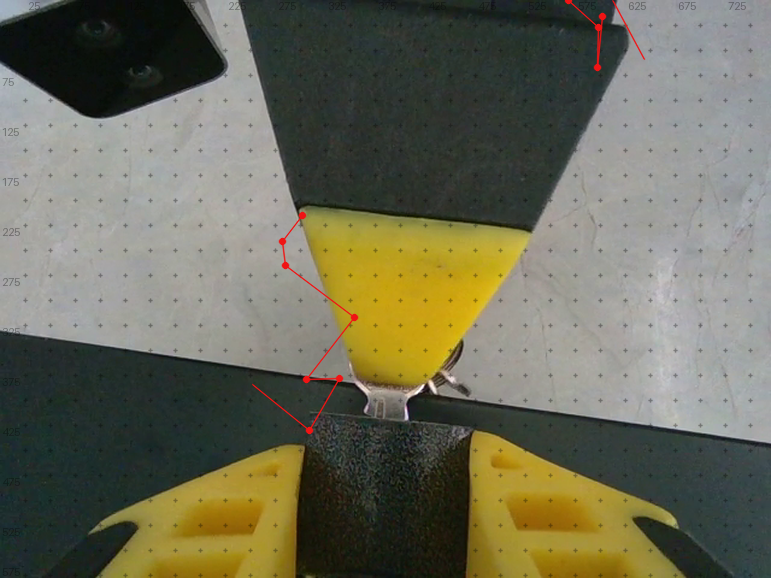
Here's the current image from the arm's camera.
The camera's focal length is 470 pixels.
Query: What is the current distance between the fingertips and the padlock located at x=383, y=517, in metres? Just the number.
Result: 0.012
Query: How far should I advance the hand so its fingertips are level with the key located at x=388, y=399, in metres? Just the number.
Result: 0.008
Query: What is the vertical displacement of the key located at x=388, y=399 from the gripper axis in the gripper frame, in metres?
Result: up: 0.011
